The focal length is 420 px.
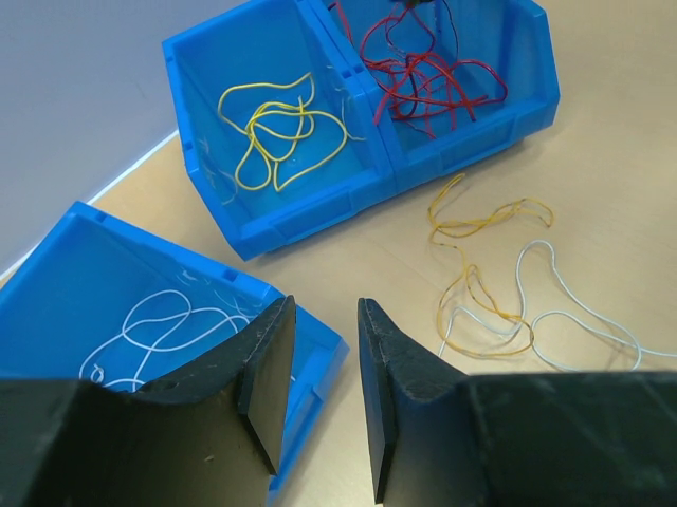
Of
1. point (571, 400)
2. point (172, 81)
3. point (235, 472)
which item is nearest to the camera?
point (571, 400)

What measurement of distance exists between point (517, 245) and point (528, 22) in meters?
0.175

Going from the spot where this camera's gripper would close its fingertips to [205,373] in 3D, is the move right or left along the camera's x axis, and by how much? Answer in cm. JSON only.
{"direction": "left", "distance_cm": 2.1}

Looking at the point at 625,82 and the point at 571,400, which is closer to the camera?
the point at 571,400

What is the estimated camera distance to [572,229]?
1.123 ft

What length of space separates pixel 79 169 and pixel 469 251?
0.442 meters

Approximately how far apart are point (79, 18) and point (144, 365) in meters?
0.339

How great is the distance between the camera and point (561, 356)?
0.298 m

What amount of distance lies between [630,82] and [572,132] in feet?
0.272

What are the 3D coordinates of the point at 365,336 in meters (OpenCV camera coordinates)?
(0.006, 0.020, 0.106)

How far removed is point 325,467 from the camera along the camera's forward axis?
0.299 m

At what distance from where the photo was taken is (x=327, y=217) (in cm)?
36.5

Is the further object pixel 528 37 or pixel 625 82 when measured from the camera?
pixel 625 82

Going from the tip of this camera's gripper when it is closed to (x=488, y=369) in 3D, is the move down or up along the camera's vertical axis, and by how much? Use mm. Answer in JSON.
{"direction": "down", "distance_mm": 65}

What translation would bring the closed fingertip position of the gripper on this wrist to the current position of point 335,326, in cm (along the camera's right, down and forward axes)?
(0.1, 4.1, 20.0)

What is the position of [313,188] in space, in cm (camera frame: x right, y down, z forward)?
(-2.8, -7.2, 42.1)

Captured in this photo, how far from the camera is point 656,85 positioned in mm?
391

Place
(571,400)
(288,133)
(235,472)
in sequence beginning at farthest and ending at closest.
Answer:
1. (288,133)
2. (235,472)
3. (571,400)

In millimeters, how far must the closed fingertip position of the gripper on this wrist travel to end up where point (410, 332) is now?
198

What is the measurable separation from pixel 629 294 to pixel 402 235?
182mm

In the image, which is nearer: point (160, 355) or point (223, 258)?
point (160, 355)

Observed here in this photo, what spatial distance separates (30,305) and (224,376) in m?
0.319

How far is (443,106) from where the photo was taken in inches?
16.80

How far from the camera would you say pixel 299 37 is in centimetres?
44.7

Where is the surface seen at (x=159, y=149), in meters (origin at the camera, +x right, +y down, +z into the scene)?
(-0.231, -0.139, 0.520)

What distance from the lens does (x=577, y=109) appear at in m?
0.399

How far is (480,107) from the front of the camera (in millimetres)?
419
